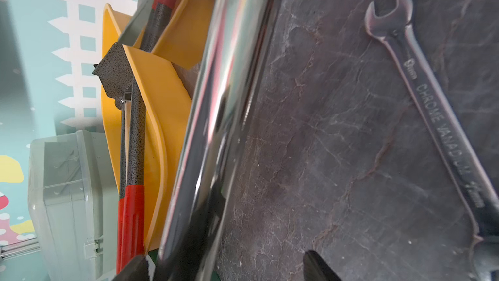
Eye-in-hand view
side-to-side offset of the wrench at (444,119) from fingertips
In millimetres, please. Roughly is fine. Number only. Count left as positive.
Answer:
-99
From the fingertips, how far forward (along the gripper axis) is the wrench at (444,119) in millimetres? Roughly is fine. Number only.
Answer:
32
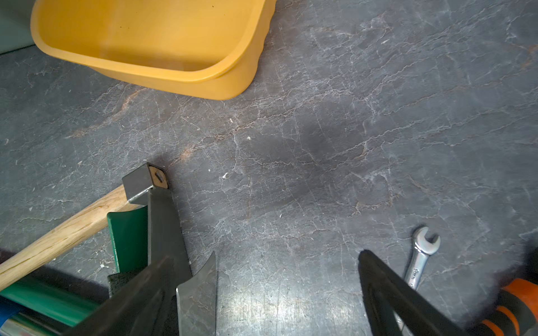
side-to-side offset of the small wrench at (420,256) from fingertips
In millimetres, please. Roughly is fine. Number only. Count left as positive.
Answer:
-138
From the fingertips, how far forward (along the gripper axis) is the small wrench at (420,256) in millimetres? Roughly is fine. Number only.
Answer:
53
